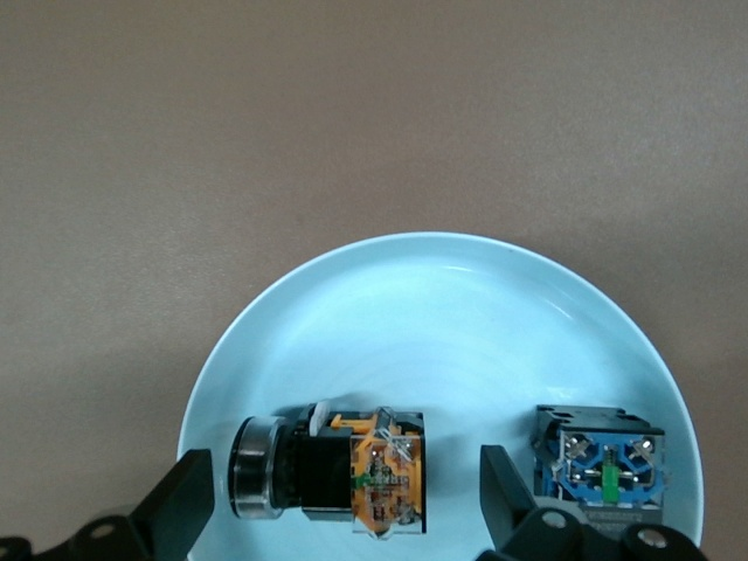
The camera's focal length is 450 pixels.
### If the wrist camera rolled 180 degrees about its lens axis, on which side of the blue switch @ (600, 455) would the orange switch @ (332, 466) appear, right or left? Answer in JSON.
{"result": "right"}

### Claim one: the orange switch @ (332, 466) sits left of the blue switch @ (600, 455). Claim two: the orange switch @ (332, 466) sits right of the blue switch @ (600, 455). Which claim is true, the first claim or the second claim? Answer in JSON.
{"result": "the first claim"}

